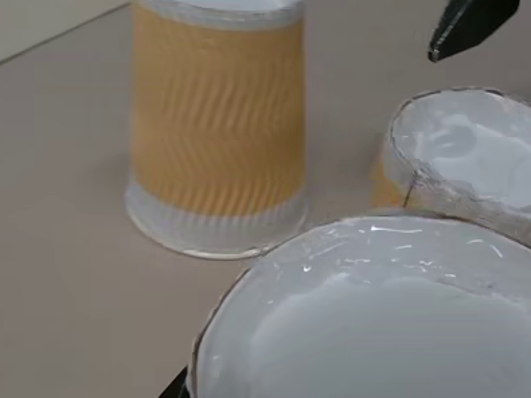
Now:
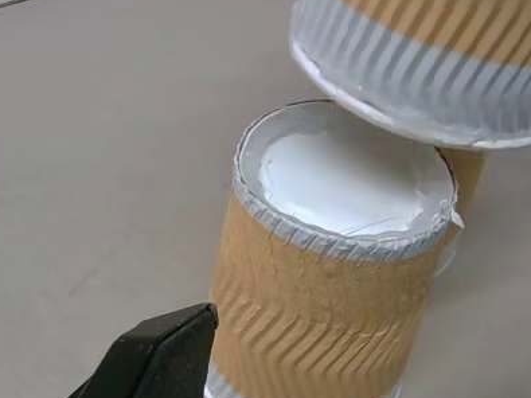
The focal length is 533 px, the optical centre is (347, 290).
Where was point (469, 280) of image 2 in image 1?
out of view
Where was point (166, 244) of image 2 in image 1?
out of view
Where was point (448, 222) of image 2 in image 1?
moved
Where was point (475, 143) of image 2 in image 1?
moved
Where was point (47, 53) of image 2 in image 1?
out of view
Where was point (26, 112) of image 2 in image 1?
out of view
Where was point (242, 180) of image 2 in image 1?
moved
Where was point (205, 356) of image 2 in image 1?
on the gripper
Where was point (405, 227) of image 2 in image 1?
moved
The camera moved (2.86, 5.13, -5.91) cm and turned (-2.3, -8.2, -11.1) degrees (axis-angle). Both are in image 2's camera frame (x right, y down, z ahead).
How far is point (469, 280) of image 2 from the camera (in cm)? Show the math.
Same point in image 1: out of view, so can't triangulate
Depth by eye ≈ 22.7 cm
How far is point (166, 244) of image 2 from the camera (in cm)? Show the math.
Same point in image 1: out of view, so can't triangulate
Depth by eye ≈ 21.0 cm
